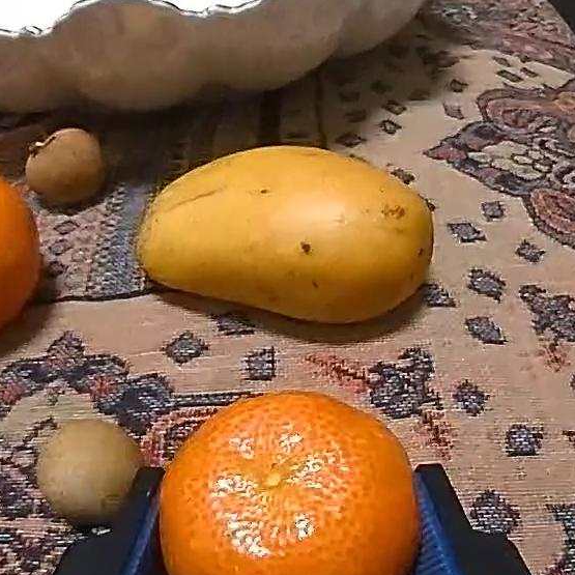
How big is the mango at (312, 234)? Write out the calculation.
Physical span ≈ 7.3 cm
Opposite edges: (154, 198), (430, 262)
Apparent span = sqrt((430 - 154)^2 + (262 - 198)^2) = 283 px
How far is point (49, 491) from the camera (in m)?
0.118
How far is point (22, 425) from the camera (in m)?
0.143
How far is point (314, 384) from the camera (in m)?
0.151
